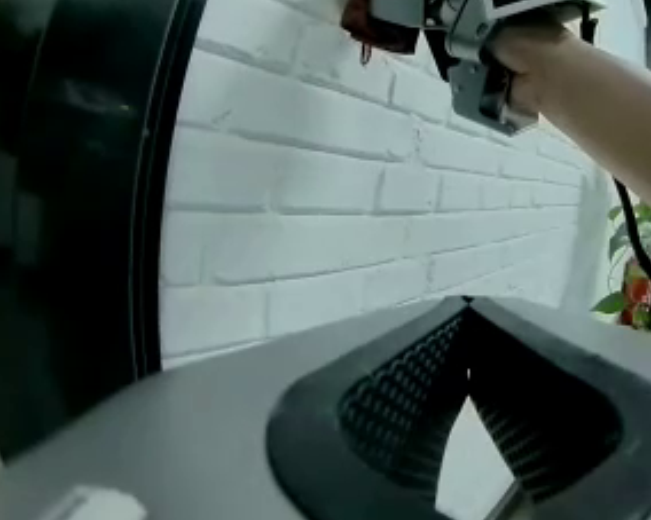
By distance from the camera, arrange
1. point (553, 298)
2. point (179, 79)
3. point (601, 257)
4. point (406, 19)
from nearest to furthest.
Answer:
point (406, 19)
point (179, 79)
point (553, 298)
point (601, 257)

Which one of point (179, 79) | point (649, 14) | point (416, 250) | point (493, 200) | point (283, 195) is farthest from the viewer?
point (649, 14)

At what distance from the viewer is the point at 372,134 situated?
38.5 cm

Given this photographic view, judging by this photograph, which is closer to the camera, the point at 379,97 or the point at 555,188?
the point at 379,97

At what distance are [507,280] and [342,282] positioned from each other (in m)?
0.47

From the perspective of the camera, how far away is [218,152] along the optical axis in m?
0.30

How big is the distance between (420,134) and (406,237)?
0.14 metres

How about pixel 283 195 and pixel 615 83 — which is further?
pixel 283 195

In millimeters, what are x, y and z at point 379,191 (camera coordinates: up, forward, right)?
(81, 418, 62)

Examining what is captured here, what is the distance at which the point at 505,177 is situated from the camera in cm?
60.0

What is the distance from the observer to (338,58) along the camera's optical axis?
328 mm

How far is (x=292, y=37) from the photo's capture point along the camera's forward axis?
0.967 feet

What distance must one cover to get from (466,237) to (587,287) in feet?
3.92

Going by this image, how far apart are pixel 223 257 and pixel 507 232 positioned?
0.56 m

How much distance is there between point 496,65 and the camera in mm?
201

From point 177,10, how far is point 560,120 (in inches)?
11.37

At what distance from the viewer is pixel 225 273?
340mm

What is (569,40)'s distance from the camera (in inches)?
6.29

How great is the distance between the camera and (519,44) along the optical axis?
177 mm

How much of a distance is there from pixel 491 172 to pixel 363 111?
12.83 inches

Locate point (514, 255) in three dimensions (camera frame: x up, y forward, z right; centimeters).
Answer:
(-1.0, 70.1, 40.4)

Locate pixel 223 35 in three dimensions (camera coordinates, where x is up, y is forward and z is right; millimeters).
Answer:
(175, 263, -99)

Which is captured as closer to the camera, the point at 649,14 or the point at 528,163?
the point at 528,163
